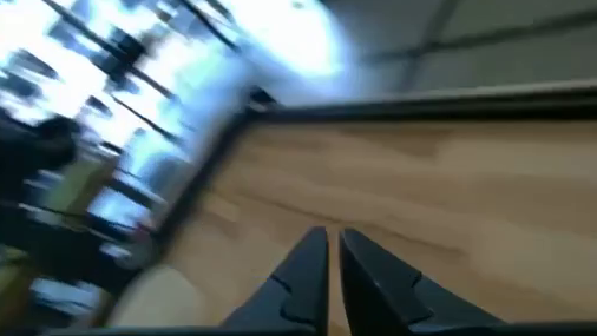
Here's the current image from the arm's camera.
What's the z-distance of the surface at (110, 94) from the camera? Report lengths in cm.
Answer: 309.6
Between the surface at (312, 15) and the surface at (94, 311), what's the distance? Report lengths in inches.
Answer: 137.8
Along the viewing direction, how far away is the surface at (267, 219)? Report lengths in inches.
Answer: 20.5
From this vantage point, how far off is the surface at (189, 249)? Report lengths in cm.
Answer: 63.4
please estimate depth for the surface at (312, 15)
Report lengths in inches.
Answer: 146.3
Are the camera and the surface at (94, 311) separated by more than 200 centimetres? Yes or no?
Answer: No.
